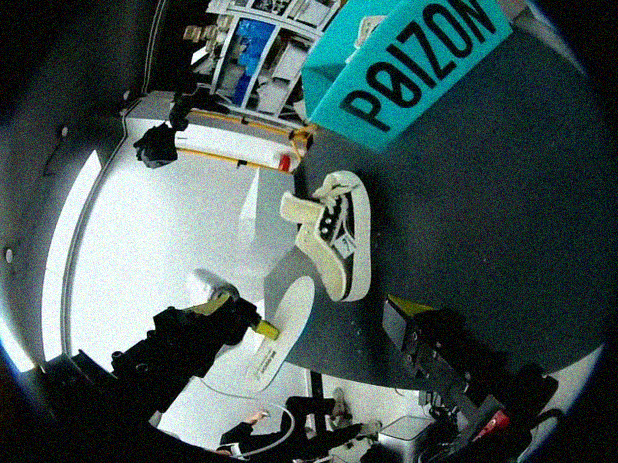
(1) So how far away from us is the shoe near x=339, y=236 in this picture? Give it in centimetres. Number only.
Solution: 33.9
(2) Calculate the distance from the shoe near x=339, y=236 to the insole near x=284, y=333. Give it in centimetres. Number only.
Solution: 19.5
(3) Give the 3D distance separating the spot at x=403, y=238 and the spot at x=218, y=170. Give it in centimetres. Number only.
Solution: 210.4
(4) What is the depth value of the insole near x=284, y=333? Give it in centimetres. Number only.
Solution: 31.7
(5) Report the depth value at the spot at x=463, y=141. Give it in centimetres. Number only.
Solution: 20.1
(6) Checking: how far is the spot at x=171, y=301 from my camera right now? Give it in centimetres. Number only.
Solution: 130.0
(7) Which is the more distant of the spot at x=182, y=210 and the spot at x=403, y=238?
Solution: spot at x=182, y=210
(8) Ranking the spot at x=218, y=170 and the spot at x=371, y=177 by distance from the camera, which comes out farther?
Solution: spot at x=218, y=170
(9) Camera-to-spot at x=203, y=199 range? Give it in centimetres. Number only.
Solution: 176.4
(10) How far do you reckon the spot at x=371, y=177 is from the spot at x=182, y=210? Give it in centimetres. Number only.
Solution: 180.6
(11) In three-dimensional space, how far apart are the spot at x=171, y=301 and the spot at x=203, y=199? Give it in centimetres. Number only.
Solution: 99.9
